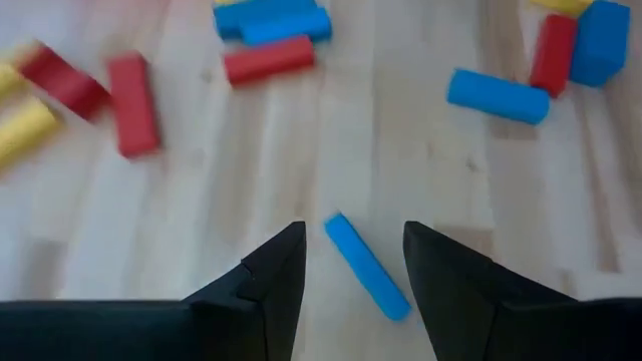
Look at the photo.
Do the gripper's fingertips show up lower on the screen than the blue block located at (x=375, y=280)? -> no
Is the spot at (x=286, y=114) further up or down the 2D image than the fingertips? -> up
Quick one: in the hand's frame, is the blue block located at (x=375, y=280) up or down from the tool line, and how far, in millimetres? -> down by 72 millimetres
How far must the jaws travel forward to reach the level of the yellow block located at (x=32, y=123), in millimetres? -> 156 millimetres
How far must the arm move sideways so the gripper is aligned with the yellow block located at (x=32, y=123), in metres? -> left by 0.239 metres
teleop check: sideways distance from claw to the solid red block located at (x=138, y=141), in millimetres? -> left by 153 millimetres
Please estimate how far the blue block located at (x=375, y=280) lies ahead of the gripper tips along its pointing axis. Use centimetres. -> 7.5 centimetres
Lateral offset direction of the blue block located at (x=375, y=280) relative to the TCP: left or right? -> right
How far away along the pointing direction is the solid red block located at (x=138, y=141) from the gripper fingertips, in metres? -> 0.147 metres
